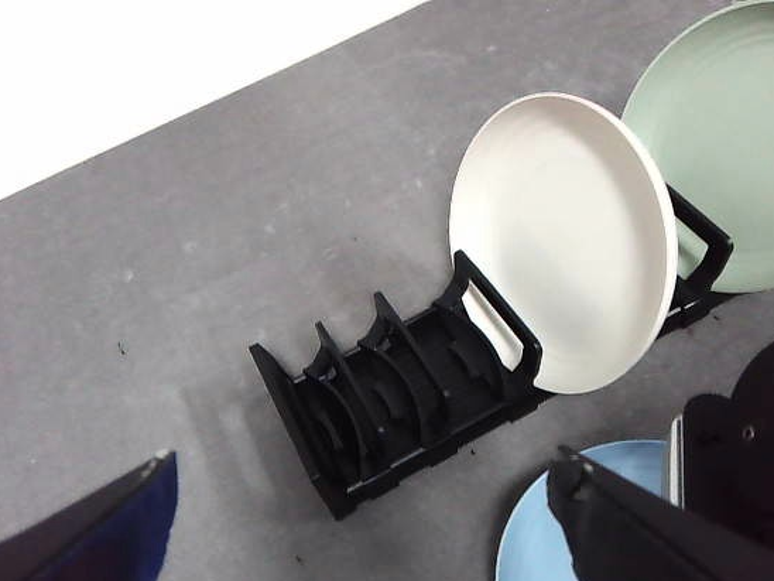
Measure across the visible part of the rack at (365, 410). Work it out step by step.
Actual size ≈ 17.5 cm
Opposite edges: (289, 435), (521, 319)
Size in pixels = √((521 - 289)² + (435 - 319)²) = 259 px
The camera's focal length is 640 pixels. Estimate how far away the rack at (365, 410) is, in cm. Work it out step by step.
Distance from the camera = focal length × actual size / size in pixels = 640 × 17.5 / 259 = 43.2 cm
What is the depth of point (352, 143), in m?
0.680
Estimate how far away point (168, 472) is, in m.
0.125
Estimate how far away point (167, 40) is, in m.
0.686
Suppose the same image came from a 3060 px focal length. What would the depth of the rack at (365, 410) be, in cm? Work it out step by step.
Distance from the camera = focal length × actual size / size in pixels = 3060 × 17.5 / 259 = 206.8 cm
